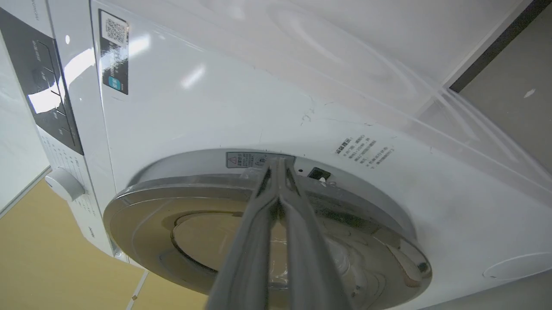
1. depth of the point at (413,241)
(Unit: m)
0.202 metres
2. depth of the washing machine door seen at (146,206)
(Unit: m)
0.222 metres
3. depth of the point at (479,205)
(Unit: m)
0.234 metres
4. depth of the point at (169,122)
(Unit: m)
0.204 metres
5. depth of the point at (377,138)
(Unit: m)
0.187 metres
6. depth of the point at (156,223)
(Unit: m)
0.273 metres
